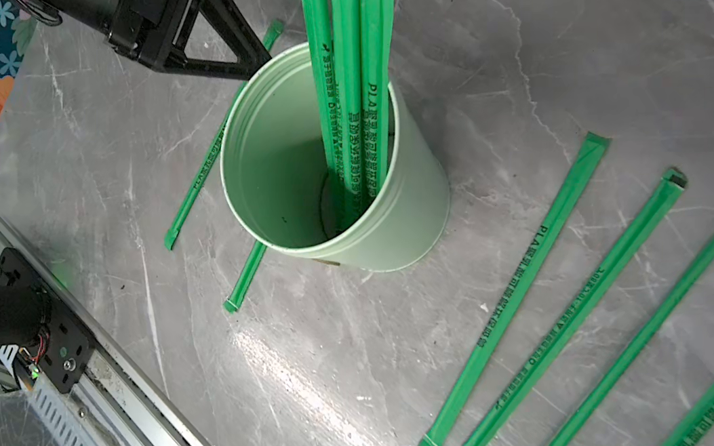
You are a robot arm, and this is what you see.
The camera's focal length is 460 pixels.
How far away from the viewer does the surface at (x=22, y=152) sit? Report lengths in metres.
0.541 m.
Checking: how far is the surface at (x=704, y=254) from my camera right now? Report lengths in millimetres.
318 mm.
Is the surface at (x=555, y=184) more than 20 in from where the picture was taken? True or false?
False.
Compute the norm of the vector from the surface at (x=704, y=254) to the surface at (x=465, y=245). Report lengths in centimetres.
13.2 cm.
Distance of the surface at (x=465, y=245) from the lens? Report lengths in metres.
0.361 m.
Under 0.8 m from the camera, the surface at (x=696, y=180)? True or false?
True.
